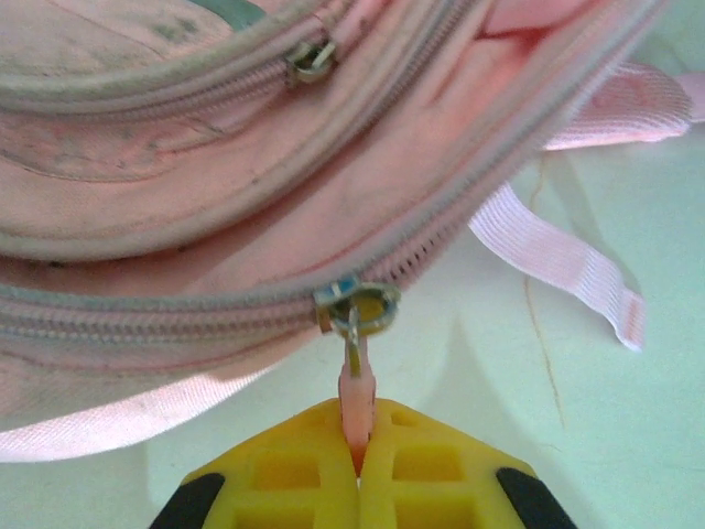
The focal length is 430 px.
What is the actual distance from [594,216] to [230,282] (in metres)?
0.179

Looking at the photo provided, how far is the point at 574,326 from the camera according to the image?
0.194 meters

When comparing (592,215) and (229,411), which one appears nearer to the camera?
(229,411)

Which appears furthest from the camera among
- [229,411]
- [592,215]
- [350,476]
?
[592,215]

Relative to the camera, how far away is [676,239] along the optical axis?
220 mm

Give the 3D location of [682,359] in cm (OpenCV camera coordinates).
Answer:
(15.3, 4.5, 20.0)

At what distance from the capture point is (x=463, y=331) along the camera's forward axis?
184 mm

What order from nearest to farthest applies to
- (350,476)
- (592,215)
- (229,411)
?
(350,476)
(229,411)
(592,215)

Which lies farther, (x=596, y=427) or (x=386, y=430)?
(x=596, y=427)

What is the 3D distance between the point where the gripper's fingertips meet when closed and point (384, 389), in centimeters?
8.0

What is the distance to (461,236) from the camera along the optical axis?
0.650 feet

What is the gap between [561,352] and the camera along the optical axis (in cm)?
19.0

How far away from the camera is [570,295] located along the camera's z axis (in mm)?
199

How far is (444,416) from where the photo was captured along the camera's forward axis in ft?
0.565

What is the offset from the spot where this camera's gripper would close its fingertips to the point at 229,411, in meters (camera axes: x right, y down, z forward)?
(-0.047, 0.020, 0.067)

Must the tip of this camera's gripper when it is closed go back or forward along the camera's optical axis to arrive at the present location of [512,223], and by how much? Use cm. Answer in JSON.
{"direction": "forward", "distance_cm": 8.3}

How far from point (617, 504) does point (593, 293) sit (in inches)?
3.38

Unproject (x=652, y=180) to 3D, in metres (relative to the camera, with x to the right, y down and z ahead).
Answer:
(0.160, -0.045, 0.229)

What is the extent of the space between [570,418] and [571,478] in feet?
0.077

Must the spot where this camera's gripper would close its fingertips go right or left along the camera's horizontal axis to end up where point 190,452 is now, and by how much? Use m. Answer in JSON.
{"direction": "left", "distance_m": 0.059}

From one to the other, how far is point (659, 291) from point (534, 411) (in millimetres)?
93

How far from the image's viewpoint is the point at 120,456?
148 millimetres

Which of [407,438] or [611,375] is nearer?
[407,438]

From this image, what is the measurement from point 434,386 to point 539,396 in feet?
0.153

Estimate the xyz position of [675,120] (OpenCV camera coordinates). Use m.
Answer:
(0.169, -0.075, 0.224)

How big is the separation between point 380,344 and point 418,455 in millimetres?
105

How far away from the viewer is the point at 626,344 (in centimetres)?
19.7
